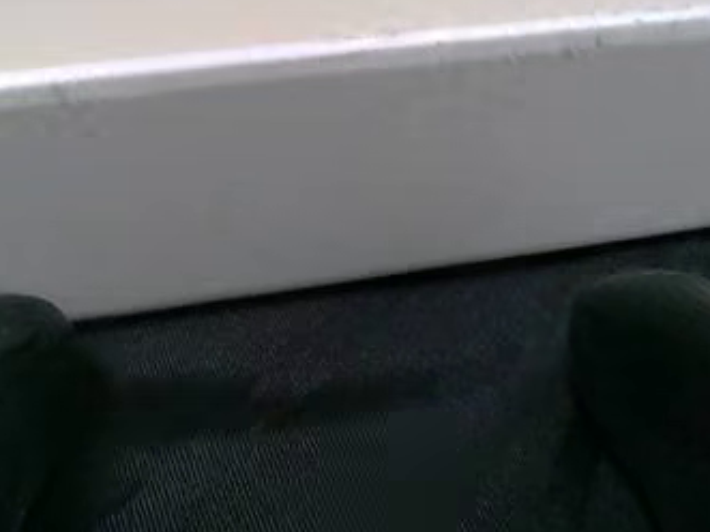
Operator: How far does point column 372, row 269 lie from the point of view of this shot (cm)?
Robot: 10.7 cm or so.
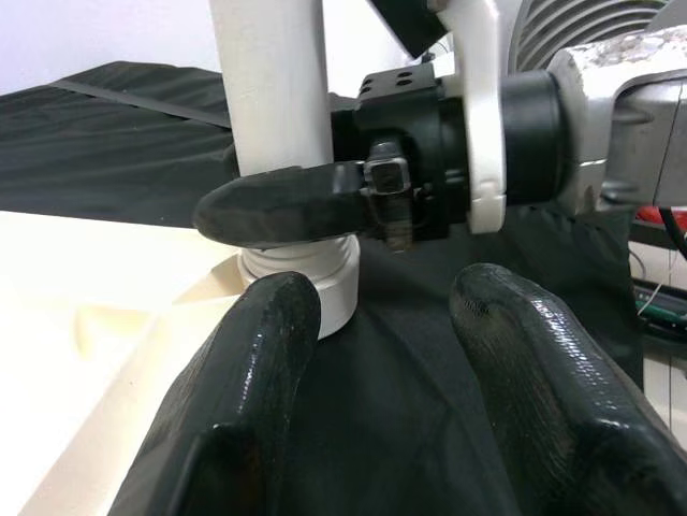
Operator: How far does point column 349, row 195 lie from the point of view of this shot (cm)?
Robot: 12.8 cm or so.
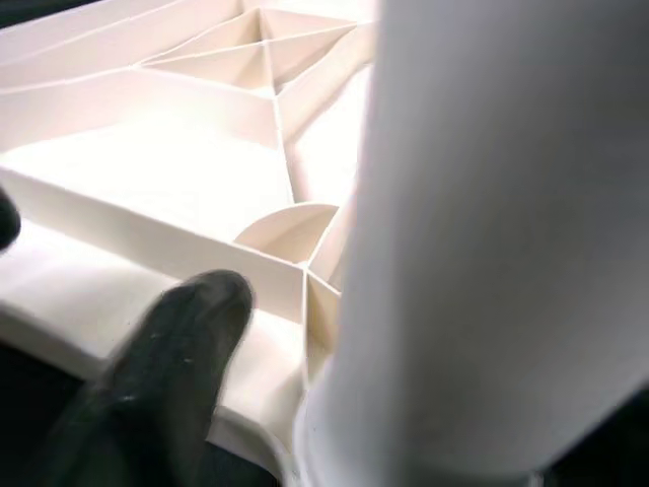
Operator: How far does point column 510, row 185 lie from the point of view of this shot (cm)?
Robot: 4.6 cm or so.
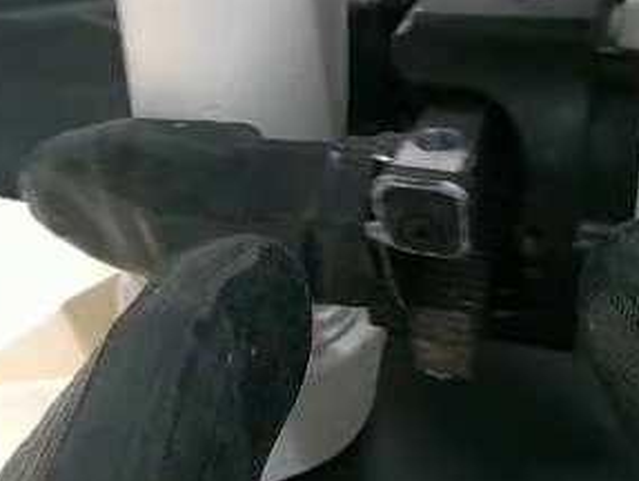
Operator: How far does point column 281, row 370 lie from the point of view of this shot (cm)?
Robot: 10.6 cm or so.
